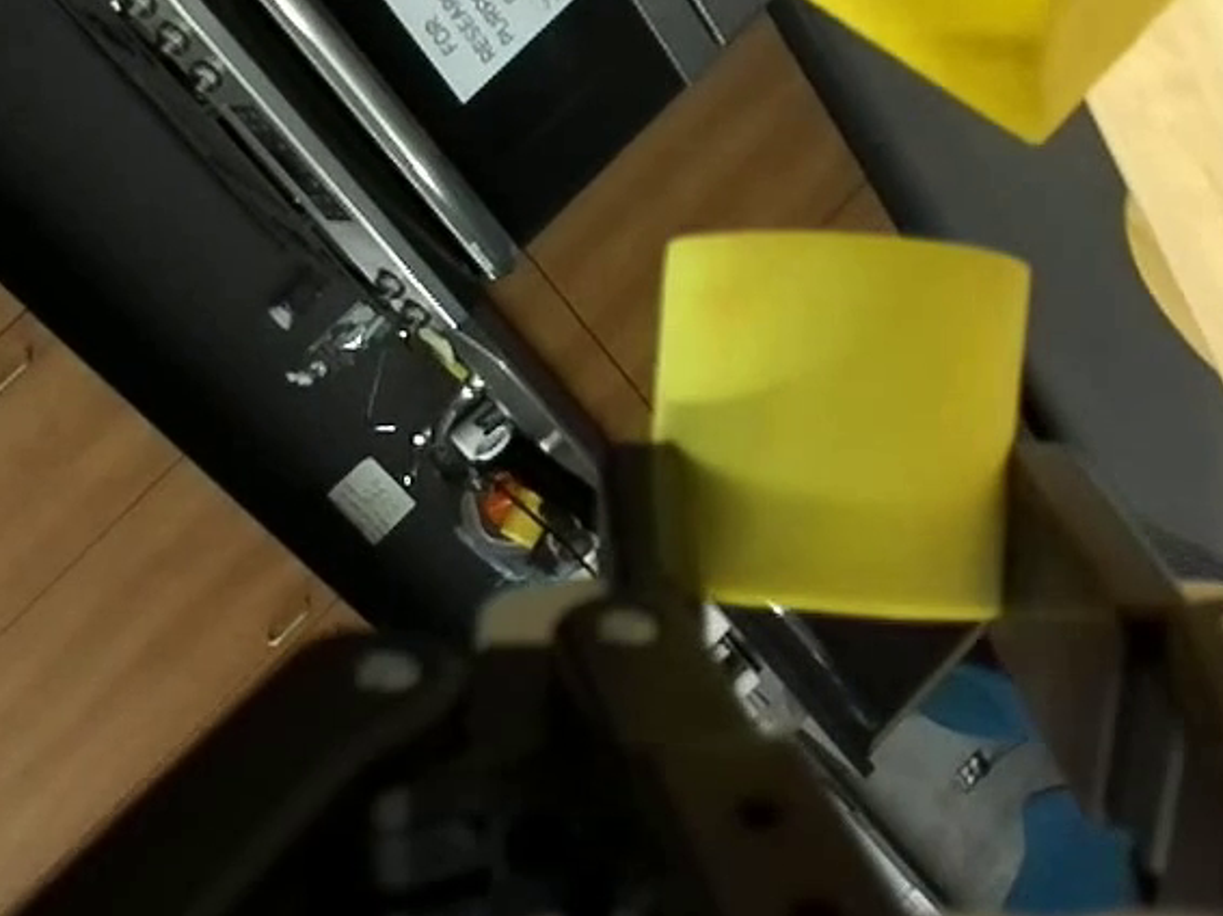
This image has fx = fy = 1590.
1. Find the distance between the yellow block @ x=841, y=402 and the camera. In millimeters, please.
about 154 millimeters
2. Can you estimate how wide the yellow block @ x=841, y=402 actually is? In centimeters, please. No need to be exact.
about 4 centimeters
